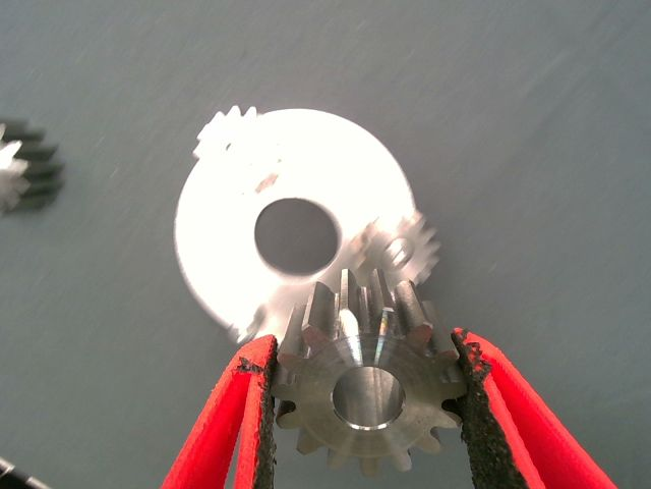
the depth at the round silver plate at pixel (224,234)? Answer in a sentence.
From where the picture was taken, the round silver plate at pixel (224,234) is about 0.226 m away.
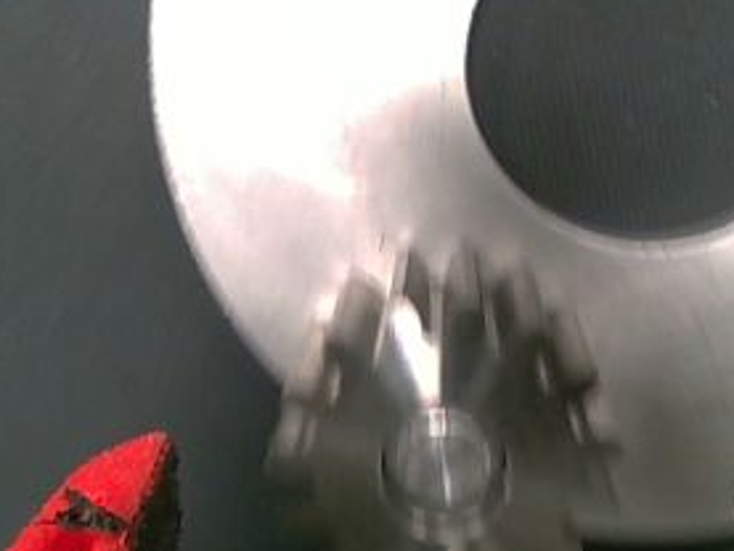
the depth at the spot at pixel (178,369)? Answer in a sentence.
From where the picture was taken, the spot at pixel (178,369) is about 0.157 m away.
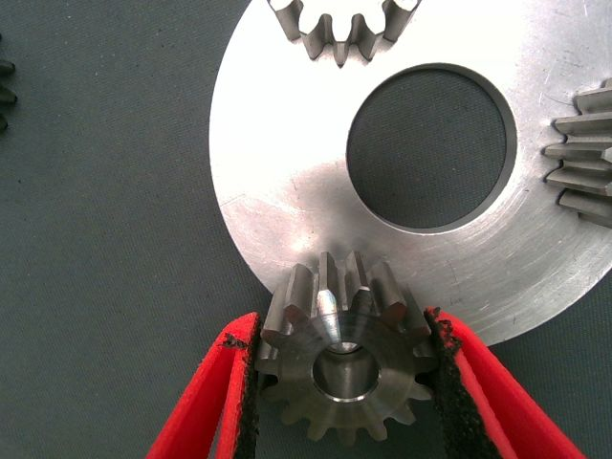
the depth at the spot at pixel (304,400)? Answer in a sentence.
From where the picture was taken, the spot at pixel (304,400) is about 0.084 m away.
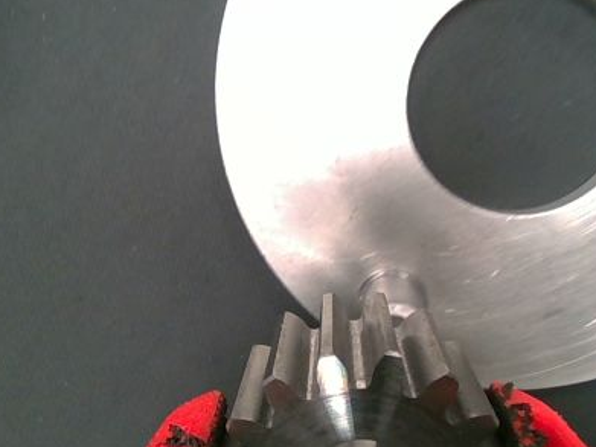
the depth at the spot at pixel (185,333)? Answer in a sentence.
From where the picture was taken, the spot at pixel (185,333) is about 0.156 m away.
